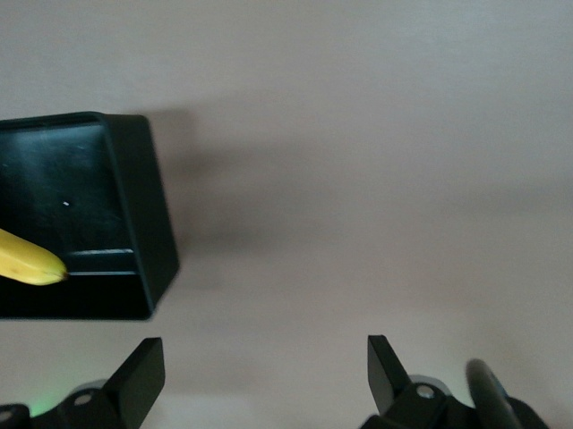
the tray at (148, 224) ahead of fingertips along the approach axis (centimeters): 23
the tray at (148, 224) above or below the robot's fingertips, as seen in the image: above
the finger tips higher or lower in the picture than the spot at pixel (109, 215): lower
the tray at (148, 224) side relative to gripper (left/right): left
